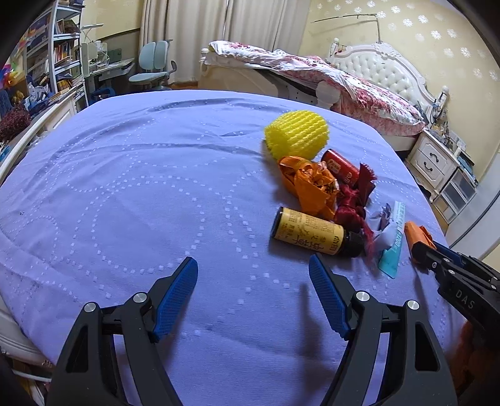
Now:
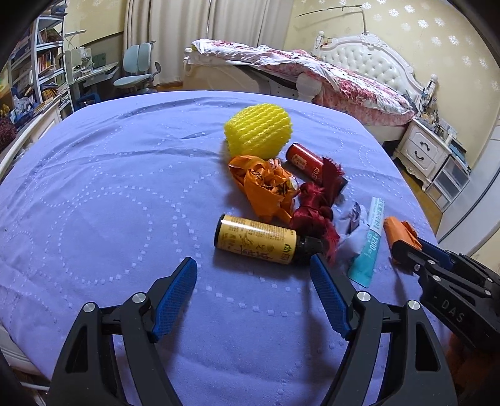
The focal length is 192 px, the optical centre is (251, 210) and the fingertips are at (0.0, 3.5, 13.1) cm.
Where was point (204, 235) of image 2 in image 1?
[258, 227]
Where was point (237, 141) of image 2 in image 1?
[283, 143]
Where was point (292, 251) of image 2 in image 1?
[339, 242]
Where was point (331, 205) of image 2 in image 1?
[364, 206]
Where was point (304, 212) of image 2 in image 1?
[346, 210]
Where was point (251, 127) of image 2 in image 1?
[297, 131]
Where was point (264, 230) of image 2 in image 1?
[318, 222]
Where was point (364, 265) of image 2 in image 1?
[391, 259]
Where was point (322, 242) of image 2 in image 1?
[361, 236]
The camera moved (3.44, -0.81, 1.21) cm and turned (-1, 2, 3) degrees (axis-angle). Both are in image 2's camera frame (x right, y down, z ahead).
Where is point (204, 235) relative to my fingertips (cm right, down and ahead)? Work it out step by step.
Match in image 1: (258, 227)
Lens distortion: small
Without the rotation = (258, 227) rotated by (1, -2, -3) degrees = (252, 223)
Shift in x = 252 − 204 = 48 px
Pixels from centre = 252 − 251 = 1 px
Depth = (focal length × move right − pixels from centre × move ahead) ÷ shift = (192 × 3.44 − 1 × 1.21) ÷ 48 = (660.48 − 1.21) ÷ 48 = 659.27 ÷ 48 = 13.7 cm
Right of the camera = (x − centre x) × depth ÷ focal length = (204 − 251) × 13.7 ÷ 192 = -3.4 cm
Down from the camera = (y − centre y) × depth ÷ focal length = (235 − 210) × 13.7 ÷ 192 = 1.8 cm
From the fingertips = (right, down, depth) − fingertips = (-3.4, 1.8, 13.7) − (0.0, 3.5, 13.1) = (-3.4, -1.7, 0.6) cm
Would the fingertips close on that exact spot? maybe
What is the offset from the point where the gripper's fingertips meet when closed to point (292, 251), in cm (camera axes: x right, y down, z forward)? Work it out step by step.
Match in image 1: (339, 242)
Lens distortion: too large to triangulate
Depth by eye ≈ 11.4 cm
Right of the camera = (x − centre x) × depth ÷ focal length = (292 − 251) × 11.4 ÷ 192 = 2.4 cm
Down from the camera = (y − centre y) × depth ÷ focal length = (251 − 210) × 11.4 ÷ 192 = 2.4 cm
From the fingertips = (right, down, depth) − fingertips = (2.4, 2.4, 11.4) − (0.0, 3.5, 13.1) = (2.4, -1.1, -1.7) cm
Would the fingertips close on that exact spot? maybe
